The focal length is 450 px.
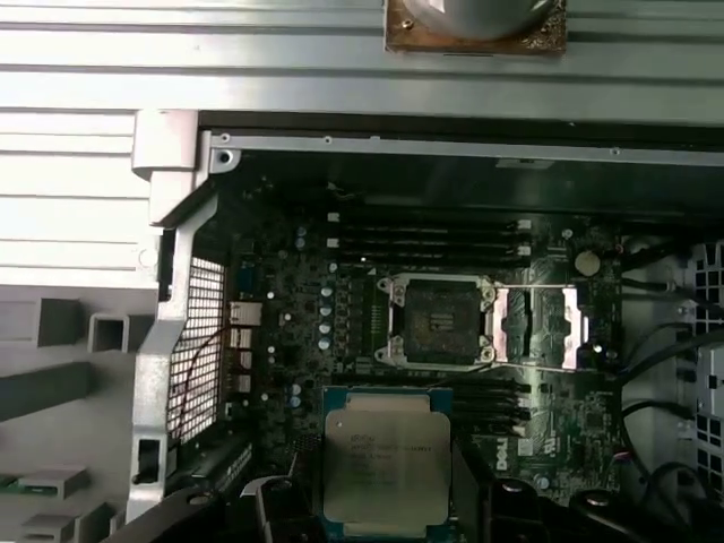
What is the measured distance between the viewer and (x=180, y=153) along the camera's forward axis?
21.7cm

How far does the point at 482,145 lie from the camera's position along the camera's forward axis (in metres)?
0.215

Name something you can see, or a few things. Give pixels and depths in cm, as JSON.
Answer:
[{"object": "cpu", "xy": [387, 470], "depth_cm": 15.1}]

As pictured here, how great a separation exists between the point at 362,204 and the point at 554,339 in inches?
7.33

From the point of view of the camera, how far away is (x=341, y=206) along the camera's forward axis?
353 mm

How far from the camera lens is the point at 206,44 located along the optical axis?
40.2 centimetres

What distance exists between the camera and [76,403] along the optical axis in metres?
0.373

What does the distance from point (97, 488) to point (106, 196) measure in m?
0.247

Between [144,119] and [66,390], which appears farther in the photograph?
[66,390]

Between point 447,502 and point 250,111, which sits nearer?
point 447,502

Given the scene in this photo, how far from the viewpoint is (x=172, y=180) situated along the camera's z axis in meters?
0.218

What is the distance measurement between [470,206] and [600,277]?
0.392 ft

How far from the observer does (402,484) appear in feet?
0.493

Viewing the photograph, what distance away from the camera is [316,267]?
0.360 m

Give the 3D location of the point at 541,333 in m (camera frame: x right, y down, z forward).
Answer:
(0.143, 0.045, 0.353)

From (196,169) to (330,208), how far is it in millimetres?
146

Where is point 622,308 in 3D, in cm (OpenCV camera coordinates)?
(21.7, 2.6, 36.7)

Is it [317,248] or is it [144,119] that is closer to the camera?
[144,119]
